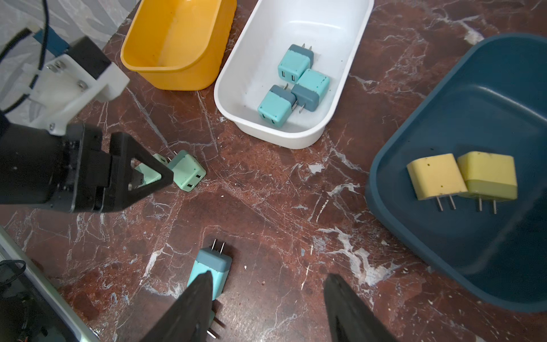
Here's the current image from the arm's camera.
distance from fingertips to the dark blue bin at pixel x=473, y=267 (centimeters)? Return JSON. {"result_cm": 25.1}
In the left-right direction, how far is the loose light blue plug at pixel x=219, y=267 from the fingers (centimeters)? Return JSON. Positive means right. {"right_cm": -5.9}
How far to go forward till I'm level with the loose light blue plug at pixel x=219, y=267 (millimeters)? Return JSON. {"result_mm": 99}
